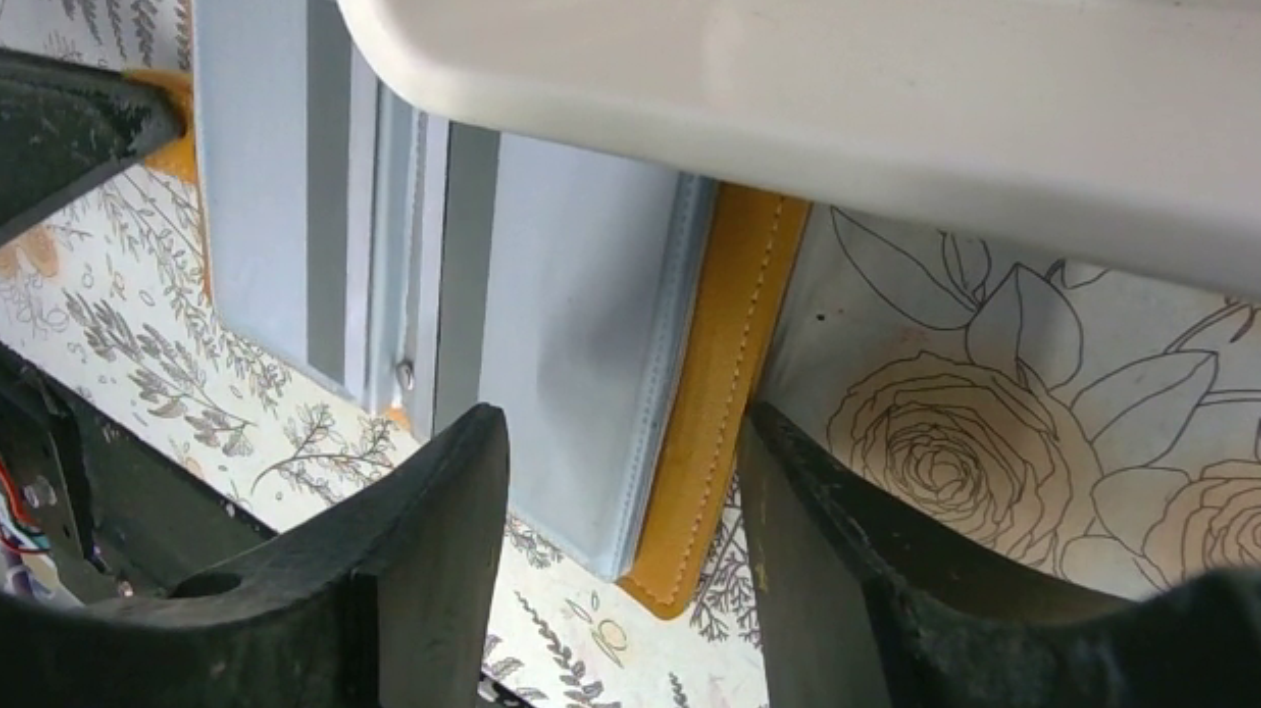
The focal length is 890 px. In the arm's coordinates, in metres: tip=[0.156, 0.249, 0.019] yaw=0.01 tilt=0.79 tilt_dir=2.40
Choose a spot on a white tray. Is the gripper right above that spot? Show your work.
White tray: pixel (1096, 39)
Where the gripper would land: (637, 414)
Offset right in the image ≈ 0.064 m
Offset up in the image ≈ 0.064 m
Image right, in the arm's axes = (cos(yaw), sin(yaw)) = (cos(0.01), sin(0.01)) = (1.000, 0.010)
Image up, in the arm's axes = (-sin(yaw), cos(yaw)) = (-0.010, 1.000)
Move = offset right × image right + offset up × image up = 0.064 × (1.000, 0.010) + 0.064 × (-0.010, 1.000) = (0.063, 0.065) m
Goal = tip + move = (0.156, 0.249) + (0.063, 0.065) = (0.219, 0.314) m
Length of the move = √(0.063² + 0.065²) = 0.091 m
Lined up (within 0.02 m)? 0.091 ≥ 0.02, so no
